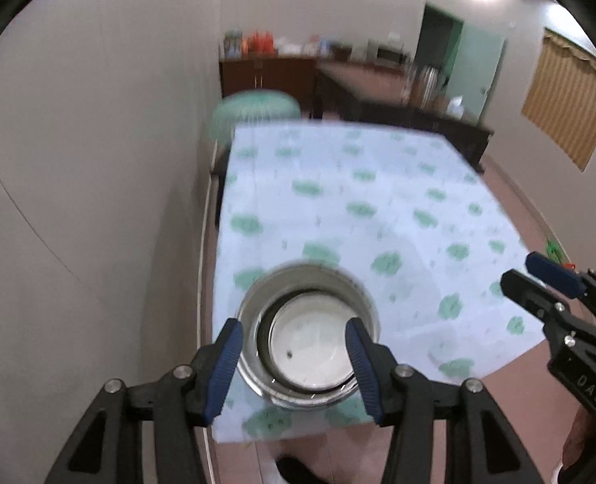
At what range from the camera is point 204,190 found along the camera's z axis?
140.1cm

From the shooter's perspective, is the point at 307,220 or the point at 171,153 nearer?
the point at 307,220

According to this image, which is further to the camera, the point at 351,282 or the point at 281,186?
the point at 281,186

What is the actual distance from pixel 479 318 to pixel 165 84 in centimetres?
118.6

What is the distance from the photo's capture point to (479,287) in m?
0.402

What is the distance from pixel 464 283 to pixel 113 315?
28.33 inches

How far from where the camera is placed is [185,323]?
82.5cm

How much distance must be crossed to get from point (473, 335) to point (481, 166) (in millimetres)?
1686

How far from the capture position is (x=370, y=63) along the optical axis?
229.8 cm

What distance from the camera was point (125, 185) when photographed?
49.4 centimetres

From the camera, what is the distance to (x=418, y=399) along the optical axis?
5.9 cm

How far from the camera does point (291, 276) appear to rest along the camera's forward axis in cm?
27.9

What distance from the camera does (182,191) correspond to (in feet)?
3.211

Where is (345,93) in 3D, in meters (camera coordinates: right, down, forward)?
(0.244, -0.770, 1.091)

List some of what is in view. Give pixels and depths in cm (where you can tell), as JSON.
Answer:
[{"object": "table", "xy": [380, 195], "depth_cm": 54.5}, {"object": "smaller white dish", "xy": [305, 345], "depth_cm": 27.6}, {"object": "green round stool", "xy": [255, 110], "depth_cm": 122.8}, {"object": "green door", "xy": [481, 70]}, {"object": "dark sideboard", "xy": [268, 76], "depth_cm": 231.1}]

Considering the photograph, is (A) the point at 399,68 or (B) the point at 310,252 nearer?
(B) the point at 310,252

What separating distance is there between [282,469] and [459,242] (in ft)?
3.202

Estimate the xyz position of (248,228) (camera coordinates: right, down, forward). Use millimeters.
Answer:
(-93, -25, 456)
